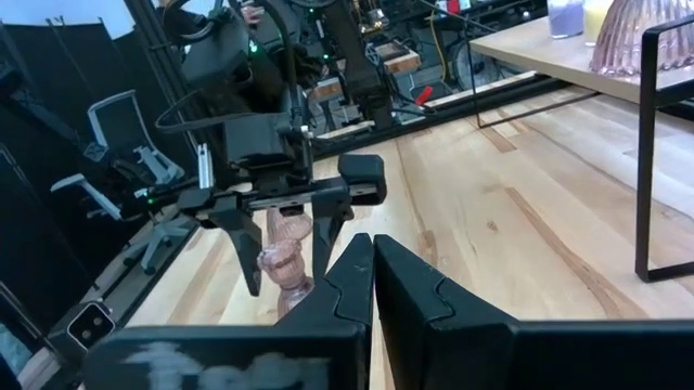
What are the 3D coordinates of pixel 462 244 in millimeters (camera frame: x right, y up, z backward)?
(122, -53, -365)

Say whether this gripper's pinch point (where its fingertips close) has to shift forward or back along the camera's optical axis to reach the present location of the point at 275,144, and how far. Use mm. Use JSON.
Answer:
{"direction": "forward", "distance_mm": 155}

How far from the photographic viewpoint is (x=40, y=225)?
2.043 m

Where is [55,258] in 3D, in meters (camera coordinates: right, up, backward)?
(-1.729, -0.391, -2.090)

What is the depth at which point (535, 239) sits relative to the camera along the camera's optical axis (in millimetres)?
336

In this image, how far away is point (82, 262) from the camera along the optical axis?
7.309 feet

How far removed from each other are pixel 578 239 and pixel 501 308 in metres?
0.107

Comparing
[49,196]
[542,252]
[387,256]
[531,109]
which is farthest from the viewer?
[49,196]

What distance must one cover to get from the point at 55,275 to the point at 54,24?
143.7 centimetres

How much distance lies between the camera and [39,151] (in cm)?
208.3

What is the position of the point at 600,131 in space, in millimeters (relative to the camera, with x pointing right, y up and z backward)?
(349, 84, -478)

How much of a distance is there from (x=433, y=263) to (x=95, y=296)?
2.590m

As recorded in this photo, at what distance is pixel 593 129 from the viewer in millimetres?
490

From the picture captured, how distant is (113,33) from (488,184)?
2645 mm

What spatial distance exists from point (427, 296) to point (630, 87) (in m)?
0.242

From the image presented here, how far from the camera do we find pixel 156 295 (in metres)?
0.468

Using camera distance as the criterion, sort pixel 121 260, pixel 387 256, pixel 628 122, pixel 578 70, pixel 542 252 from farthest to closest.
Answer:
pixel 121 260
pixel 628 122
pixel 542 252
pixel 578 70
pixel 387 256

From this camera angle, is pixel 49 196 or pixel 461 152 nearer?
pixel 461 152

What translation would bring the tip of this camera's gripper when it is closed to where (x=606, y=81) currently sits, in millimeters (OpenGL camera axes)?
(171, 96, -133)

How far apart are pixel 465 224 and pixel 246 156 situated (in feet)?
0.820

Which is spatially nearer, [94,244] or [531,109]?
[531,109]

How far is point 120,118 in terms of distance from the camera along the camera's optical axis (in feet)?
7.016

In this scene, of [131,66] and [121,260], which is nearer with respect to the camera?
[131,66]

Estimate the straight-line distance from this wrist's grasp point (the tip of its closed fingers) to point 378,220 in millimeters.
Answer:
352

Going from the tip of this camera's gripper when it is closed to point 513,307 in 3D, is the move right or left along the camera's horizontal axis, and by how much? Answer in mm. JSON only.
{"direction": "right", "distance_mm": 123}

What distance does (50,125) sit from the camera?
176.6 centimetres

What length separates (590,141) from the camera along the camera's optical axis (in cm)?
46.2
